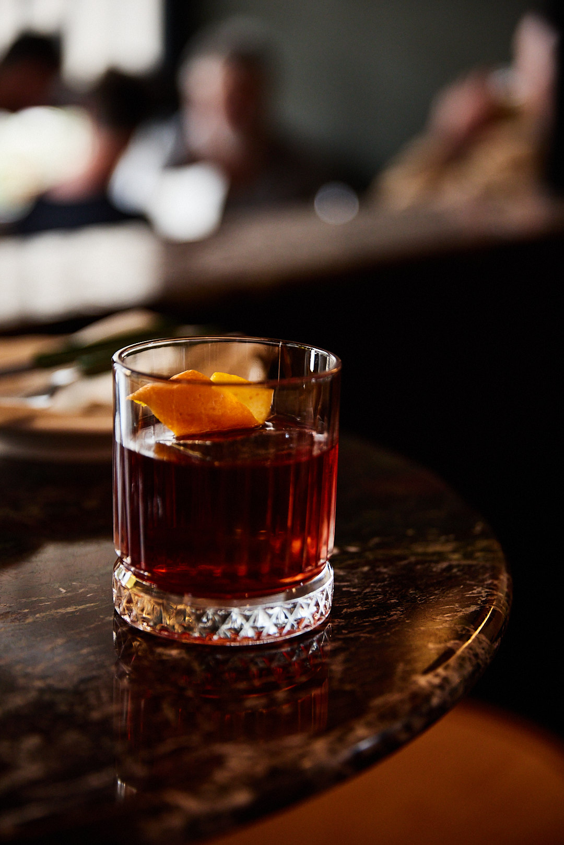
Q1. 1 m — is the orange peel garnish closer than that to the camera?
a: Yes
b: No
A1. a

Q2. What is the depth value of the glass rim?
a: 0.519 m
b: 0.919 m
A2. a

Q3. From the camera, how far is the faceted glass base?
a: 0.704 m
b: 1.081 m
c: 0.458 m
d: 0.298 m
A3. c

